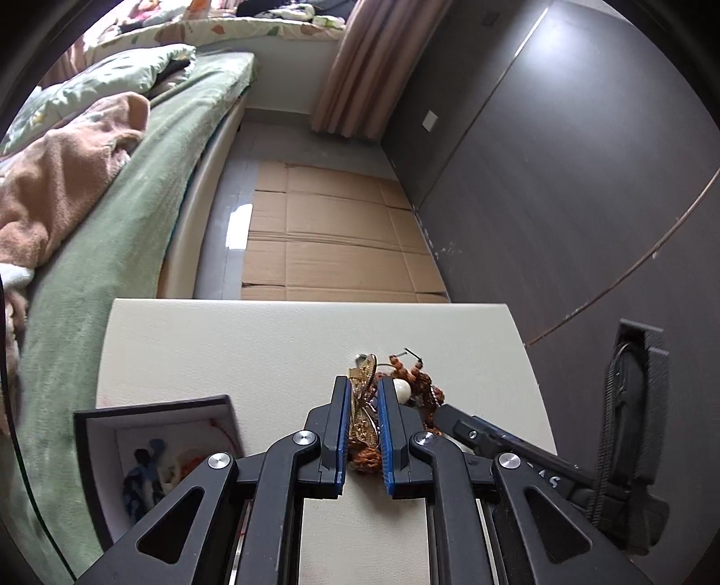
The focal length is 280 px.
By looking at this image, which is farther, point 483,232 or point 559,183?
point 483,232

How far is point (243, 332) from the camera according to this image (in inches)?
7.97

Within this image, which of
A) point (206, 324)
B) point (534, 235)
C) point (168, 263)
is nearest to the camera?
point (206, 324)

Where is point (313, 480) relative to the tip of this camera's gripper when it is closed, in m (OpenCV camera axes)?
(-0.013, 0.011, -0.065)

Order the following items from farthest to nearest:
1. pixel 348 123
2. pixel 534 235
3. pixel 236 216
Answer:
1. pixel 348 123
2. pixel 236 216
3. pixel 534 235

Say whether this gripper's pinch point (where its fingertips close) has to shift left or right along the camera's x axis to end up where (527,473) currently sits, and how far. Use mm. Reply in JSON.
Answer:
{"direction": "right", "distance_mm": 45}

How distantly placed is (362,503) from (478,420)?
102 millimetres

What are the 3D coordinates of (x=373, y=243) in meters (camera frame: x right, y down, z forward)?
(0.039, -0.246, 0.958)

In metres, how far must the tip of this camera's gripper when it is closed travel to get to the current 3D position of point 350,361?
0.092

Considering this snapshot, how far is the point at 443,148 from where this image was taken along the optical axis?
92.8 centimetres

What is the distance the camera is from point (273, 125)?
1.222m

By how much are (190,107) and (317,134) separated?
3.541 feet

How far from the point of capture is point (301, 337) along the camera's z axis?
0.218 meters

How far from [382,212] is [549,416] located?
936 millimetres

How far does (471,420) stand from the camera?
15.4 centimetres

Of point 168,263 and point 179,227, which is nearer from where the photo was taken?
point 168,263

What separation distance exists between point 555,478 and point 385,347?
0.174 metres

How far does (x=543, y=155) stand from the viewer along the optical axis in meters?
0.537

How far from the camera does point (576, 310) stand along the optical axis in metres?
0.499

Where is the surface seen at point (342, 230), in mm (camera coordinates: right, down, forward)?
(-69, -288, 940)

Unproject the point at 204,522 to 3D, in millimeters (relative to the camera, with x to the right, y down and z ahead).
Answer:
(-36, 48, 42)

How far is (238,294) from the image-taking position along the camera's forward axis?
0.687 meters

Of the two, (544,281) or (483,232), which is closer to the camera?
(544,281)

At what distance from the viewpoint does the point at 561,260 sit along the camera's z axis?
53.4 centimetres

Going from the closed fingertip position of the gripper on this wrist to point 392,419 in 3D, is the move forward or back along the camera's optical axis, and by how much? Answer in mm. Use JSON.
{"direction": "back", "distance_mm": 43}

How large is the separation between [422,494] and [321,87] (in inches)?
63.86

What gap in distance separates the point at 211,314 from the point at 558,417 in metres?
0.727
